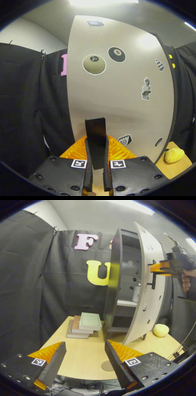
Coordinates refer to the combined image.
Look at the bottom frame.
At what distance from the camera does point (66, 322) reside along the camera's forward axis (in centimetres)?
80.4

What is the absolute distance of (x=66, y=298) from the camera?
3.034 feet

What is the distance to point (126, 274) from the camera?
0.790m

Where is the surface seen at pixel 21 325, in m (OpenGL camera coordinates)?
(-0.666, -0.284, -0.510)

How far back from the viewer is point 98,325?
0.625m

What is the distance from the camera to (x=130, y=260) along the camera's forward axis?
0.771 meters

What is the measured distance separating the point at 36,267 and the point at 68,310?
659 mm

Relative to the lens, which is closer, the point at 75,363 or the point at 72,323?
the point at 75,363

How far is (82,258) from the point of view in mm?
902

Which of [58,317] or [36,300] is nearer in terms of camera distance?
[36,300]

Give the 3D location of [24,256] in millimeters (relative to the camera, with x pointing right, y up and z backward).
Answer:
(-610, 425, -459)

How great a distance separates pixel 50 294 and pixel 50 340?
600 mm

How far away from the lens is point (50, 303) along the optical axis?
880mm

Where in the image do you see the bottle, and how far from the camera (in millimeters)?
[136,293], 612 millimeters

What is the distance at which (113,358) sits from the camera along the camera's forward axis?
0.090m

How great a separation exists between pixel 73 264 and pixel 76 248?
0.258 m

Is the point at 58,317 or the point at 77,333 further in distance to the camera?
the point at 58,317

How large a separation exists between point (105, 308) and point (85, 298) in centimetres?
29.5
